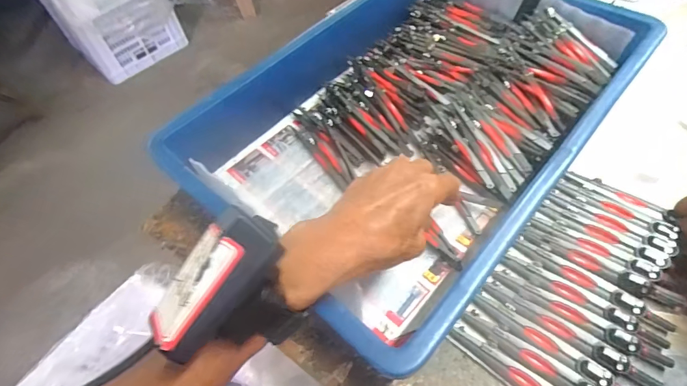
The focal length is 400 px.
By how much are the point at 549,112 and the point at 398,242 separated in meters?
0.25

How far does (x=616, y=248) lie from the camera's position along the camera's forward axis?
331 millimetres

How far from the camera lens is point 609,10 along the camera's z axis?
1.330 feet

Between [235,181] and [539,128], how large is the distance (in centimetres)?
30.3

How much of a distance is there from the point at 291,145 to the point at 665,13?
1.670 ft

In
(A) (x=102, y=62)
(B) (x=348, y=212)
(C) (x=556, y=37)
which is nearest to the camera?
(B) (x=348, y=212)

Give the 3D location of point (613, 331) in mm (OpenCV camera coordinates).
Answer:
(198, 101, 295)

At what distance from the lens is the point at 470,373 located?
11.69 inches

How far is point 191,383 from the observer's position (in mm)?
203

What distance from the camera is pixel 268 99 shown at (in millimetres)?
422

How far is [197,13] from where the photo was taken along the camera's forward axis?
5.032ft

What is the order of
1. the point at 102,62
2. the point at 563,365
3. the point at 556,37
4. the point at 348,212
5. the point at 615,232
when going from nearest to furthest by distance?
the point at 348,212 < the point at 563,365 < the point at 615,232 < the point at 556,37 < the point at 102,62

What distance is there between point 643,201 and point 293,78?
355mm

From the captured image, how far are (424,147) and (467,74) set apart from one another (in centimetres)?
10.9

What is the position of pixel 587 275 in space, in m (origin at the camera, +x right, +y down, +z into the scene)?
(0.195, 0.066, 0.322)

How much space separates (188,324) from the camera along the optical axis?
0.597 ft

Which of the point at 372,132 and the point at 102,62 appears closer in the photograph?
the point at 372,132

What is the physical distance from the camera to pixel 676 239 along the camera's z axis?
0.33 m

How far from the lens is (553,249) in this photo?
13.32 inches

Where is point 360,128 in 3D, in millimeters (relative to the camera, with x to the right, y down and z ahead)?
(18, -67, 414)

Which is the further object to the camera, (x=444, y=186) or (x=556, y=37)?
(x=556, y=37)

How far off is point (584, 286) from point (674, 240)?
86 millimetres

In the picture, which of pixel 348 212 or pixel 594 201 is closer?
pixel 348 212
